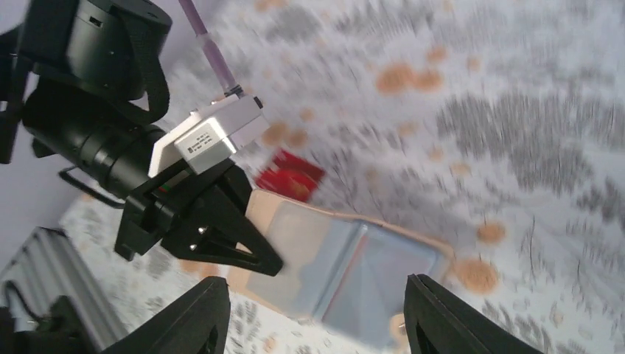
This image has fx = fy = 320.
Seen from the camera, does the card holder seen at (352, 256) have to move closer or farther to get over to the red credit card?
Farther
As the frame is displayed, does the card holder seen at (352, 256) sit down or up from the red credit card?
Down
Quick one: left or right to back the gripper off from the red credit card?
Right
